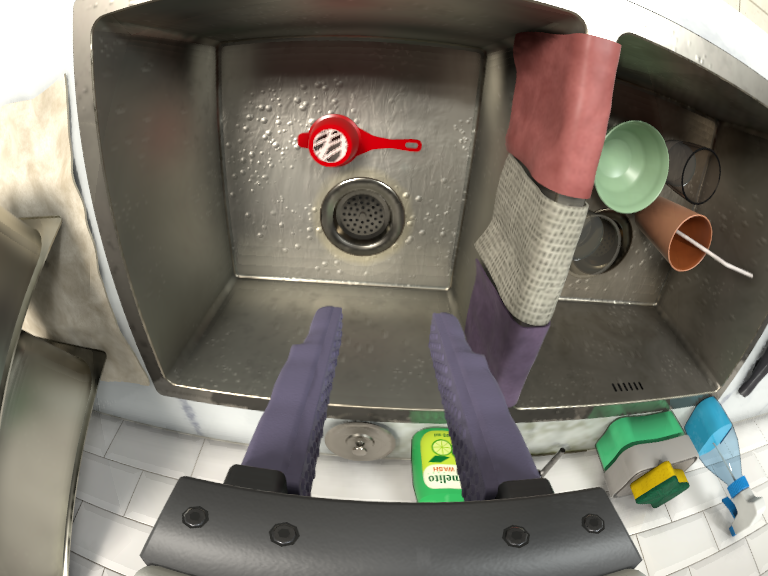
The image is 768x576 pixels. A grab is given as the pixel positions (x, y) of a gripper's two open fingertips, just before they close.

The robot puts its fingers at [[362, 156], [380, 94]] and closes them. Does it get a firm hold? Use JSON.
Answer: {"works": false, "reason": "slips"}

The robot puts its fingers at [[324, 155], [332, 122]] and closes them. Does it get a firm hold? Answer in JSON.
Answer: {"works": false, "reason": "too_narrow"}

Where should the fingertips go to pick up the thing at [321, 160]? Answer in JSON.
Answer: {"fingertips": [[333, 173], [347, 107]]}

